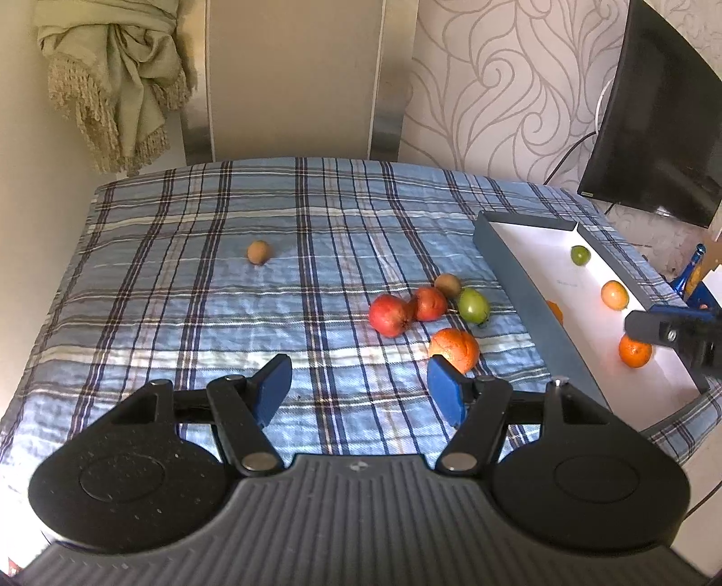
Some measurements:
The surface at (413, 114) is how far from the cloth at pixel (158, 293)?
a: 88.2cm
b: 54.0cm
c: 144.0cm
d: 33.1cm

b

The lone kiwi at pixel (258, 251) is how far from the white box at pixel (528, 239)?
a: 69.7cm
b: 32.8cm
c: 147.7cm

b

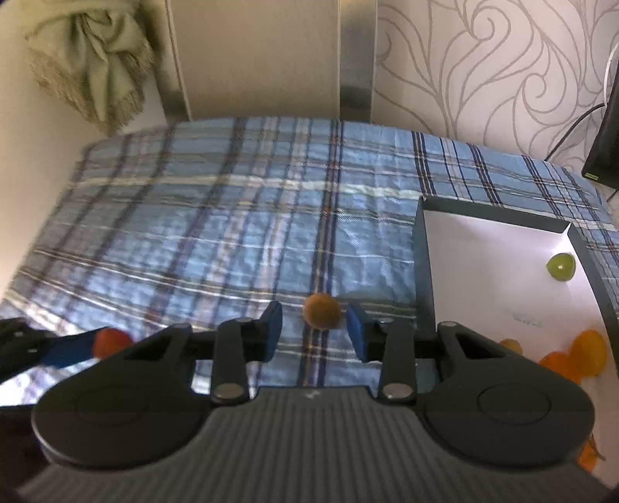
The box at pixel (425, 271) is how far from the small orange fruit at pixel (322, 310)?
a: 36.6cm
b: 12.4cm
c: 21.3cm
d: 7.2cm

d

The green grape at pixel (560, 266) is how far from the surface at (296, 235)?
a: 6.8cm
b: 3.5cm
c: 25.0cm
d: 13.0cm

c

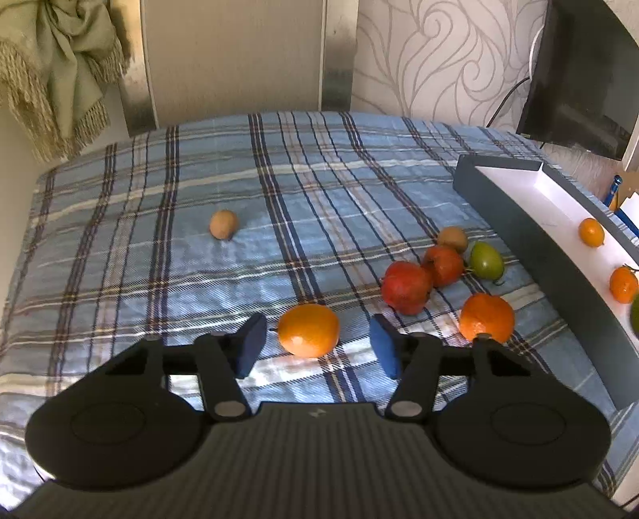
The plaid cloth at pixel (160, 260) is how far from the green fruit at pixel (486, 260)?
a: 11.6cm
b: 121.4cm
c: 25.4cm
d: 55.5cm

c

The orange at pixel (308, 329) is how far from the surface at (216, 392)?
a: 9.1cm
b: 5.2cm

a

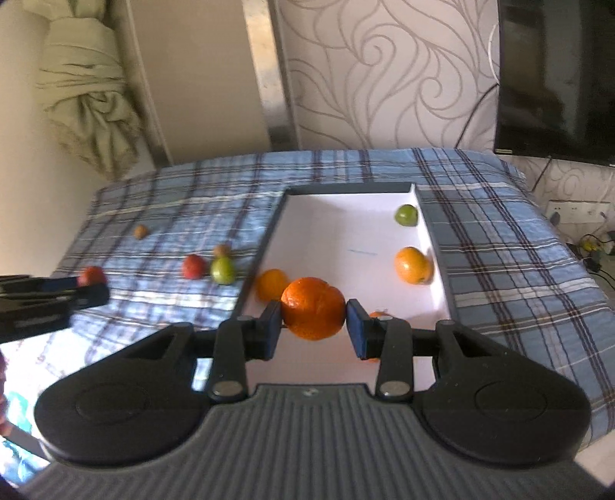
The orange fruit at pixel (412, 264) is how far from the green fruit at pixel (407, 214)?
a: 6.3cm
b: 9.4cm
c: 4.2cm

b

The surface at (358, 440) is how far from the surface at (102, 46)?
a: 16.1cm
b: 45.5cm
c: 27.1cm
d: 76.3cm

d

